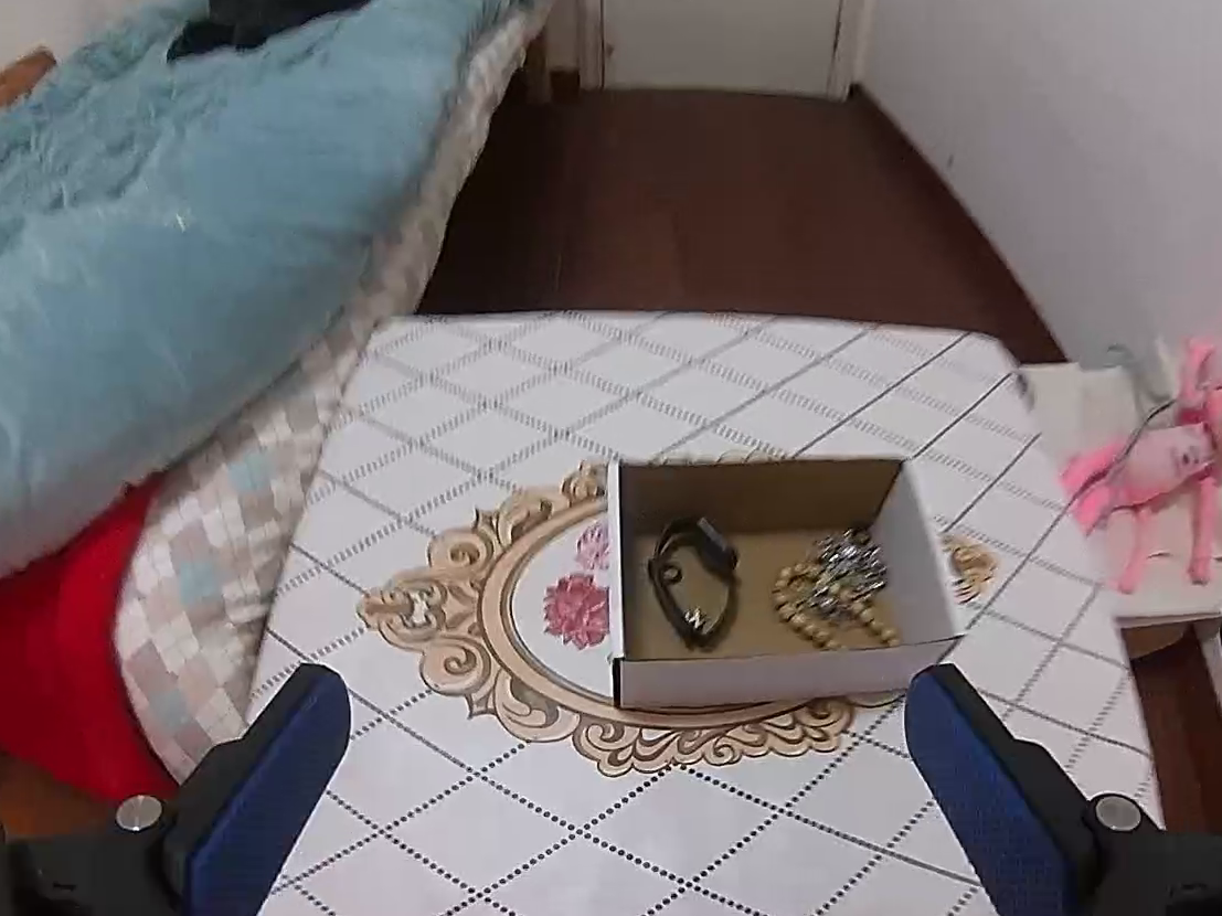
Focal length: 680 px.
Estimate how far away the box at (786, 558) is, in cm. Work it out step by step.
Real size ≈ 13.7 cm
Edges: (784, 461), (790, 702)
Size in the image = √((790 − 784)² + (702 − 461)²) = 241 px
Distance from the camera = focal length × real size ÷ size in the image = 680 × 13.7 ÷ 241 = 38.7 cm
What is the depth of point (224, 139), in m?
0.470
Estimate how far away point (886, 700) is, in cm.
35.7
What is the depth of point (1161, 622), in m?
0.644
